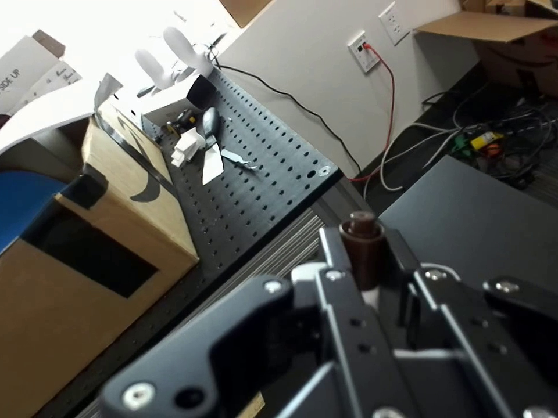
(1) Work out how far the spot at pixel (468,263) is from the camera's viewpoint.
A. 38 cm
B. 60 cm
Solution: A
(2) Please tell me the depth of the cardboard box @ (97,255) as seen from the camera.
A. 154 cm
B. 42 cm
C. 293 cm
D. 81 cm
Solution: B
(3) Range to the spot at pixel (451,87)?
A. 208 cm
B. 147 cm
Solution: B
